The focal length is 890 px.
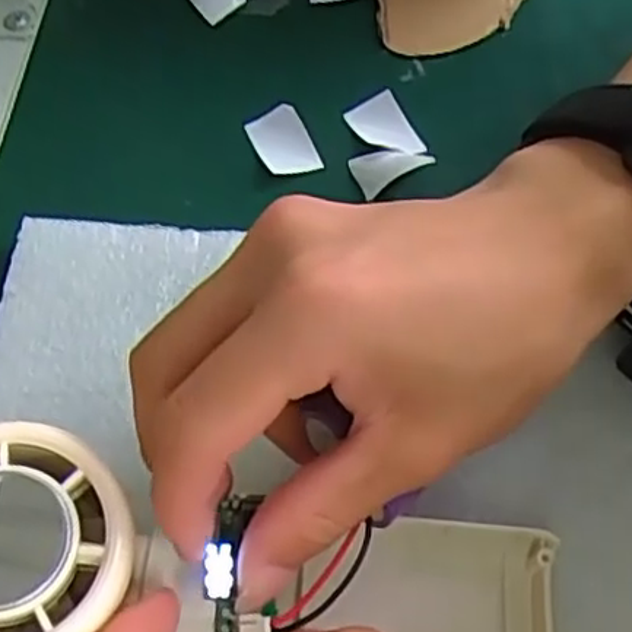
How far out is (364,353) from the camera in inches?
7.31

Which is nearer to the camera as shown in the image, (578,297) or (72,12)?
(578,297)

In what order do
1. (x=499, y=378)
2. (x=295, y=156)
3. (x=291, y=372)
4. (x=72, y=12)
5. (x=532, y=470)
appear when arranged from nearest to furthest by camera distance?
(x=291, y=372), (x=499, y=378), (x=532, y=470), (x=295, y=156), (x=72, y=12)

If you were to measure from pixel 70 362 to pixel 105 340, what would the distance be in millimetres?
12

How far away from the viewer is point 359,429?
0.679 feet

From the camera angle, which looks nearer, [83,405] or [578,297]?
[578,297]

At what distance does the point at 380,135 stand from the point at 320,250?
14.9cm

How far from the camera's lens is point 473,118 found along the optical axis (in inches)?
12.95

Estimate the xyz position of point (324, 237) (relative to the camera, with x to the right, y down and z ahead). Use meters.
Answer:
(0.002, -0.017, 0.192)

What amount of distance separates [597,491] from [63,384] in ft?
0.538

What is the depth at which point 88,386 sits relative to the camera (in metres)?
0.277

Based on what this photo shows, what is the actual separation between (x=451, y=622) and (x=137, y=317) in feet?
0.429

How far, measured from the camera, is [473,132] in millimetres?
326

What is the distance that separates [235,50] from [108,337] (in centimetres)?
13.5

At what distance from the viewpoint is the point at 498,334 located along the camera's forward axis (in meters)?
0.201

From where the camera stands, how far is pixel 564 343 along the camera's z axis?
21.3 cm

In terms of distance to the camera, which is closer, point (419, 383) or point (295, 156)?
point (419, 383)

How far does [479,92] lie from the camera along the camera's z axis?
339mm

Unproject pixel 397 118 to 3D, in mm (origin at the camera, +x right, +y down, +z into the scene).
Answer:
(31, -74, 330)

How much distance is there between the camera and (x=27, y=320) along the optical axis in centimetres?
28.5

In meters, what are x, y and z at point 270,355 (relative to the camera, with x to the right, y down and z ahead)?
(-0.009, 0.008, 0.183)

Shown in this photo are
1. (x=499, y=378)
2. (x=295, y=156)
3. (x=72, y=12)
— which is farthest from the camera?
(x=72, y=12)

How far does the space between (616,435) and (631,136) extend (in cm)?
9.3
